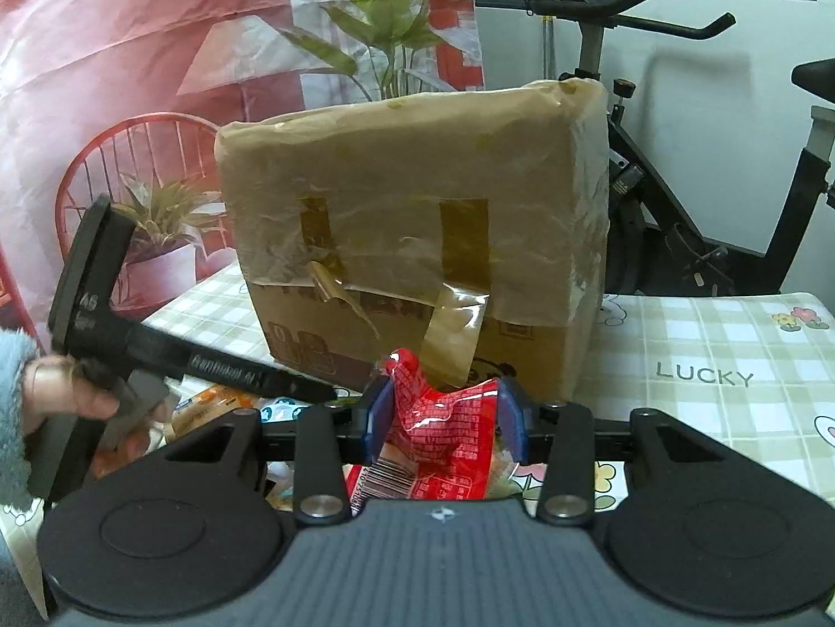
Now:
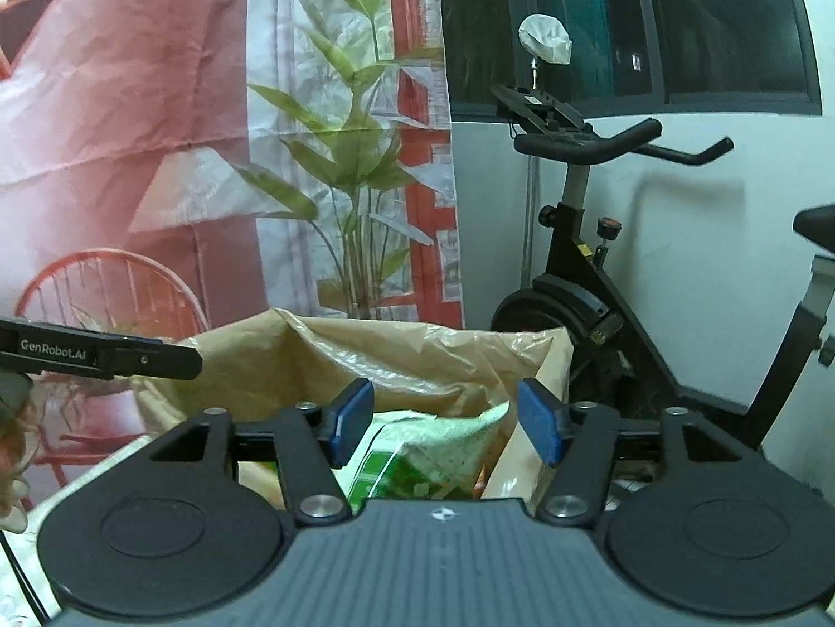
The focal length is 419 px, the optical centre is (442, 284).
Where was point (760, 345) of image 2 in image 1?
[773, 206]
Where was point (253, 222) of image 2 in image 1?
[298, 78]
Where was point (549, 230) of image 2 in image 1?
hidden
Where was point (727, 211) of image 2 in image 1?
[734, 81]
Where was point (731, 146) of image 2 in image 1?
[732, 21]
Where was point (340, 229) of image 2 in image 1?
[378, 82]
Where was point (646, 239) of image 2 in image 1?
[660, 109]
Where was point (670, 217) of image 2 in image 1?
[681, 88]
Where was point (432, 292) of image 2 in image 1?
hidden
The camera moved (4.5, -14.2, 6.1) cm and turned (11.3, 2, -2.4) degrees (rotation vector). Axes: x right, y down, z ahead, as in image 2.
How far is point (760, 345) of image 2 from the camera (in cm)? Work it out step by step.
Match in image 1: (773, 206)
Lens distortion: too large to triangulate
Depth ≈ 76.7 cm
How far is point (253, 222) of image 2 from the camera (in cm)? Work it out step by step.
Match in image 1: (298, 78)
Lens distortion: too large to triangulate
Depth ≈ 63.5 cm
